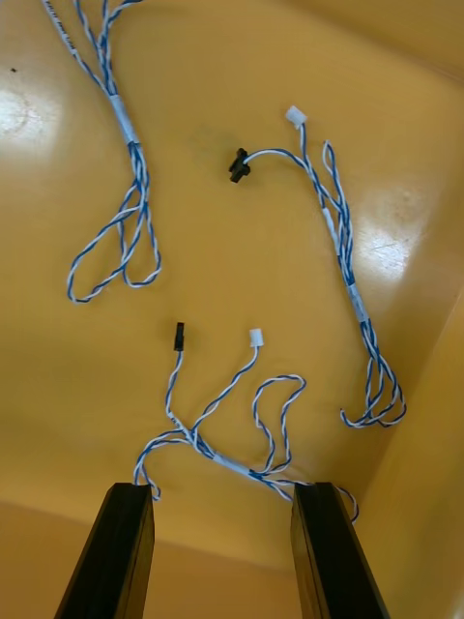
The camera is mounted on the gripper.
Question: Let me check the distance from point (x=257, y=291) to point (x=247, y=227). Report lengths in centimetres.
Answer: 3.0 centimeters

Question: Let me check the distance from point (x=404, y=199) to point (x=151, y=380). Report lengths in centimetres.
Answer: 14.8 centimeters

Question: Let me check the distance from point (x=55, y=292) to point (x=335, y=434). Report lengths in centimetres.
Answer: 15.7 centimeters

